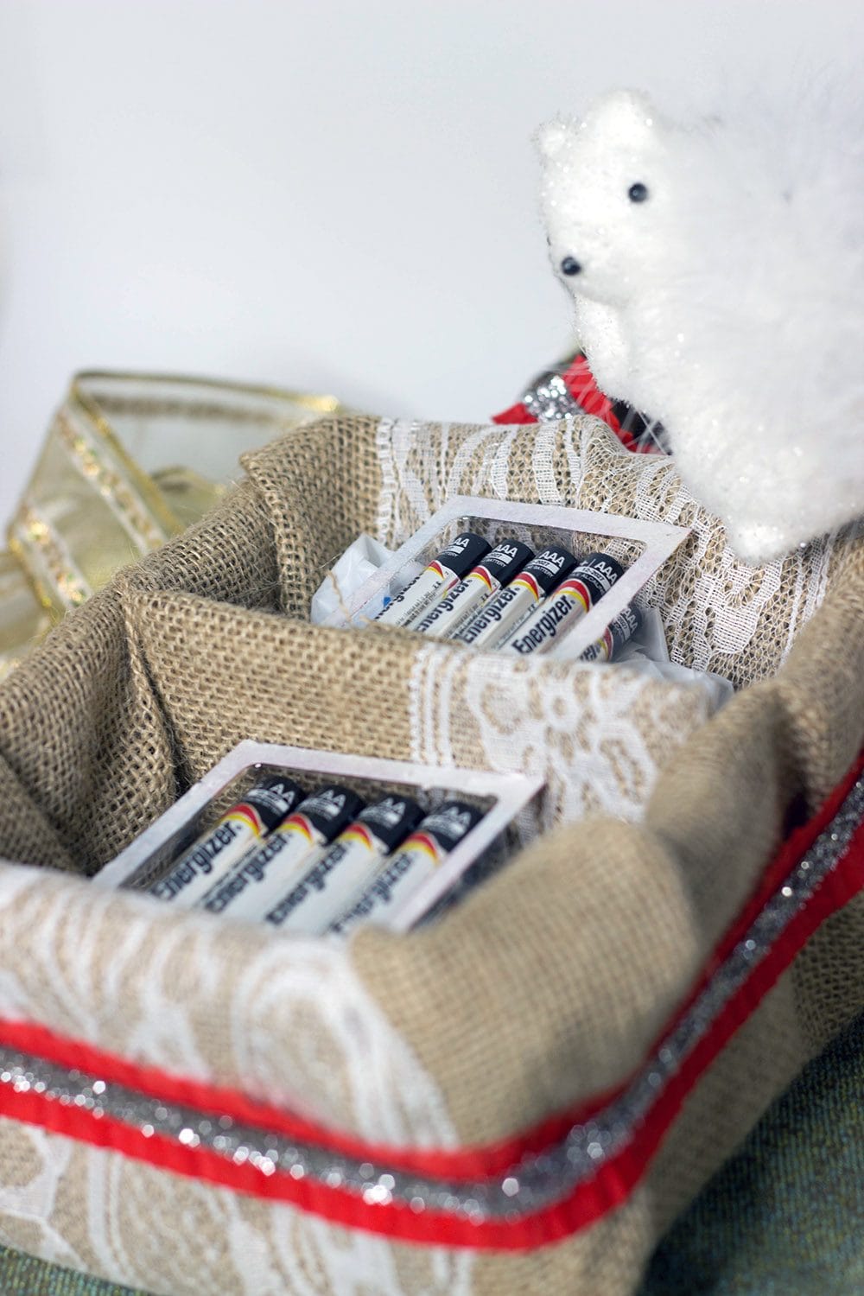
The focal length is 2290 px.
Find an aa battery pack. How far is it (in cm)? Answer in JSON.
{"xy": [378, 819], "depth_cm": 53.3}
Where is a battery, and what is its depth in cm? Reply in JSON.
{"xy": [282, 854], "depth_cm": 52.9}
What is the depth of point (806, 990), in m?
0.520
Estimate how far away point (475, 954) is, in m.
0.430
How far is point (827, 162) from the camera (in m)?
0.518
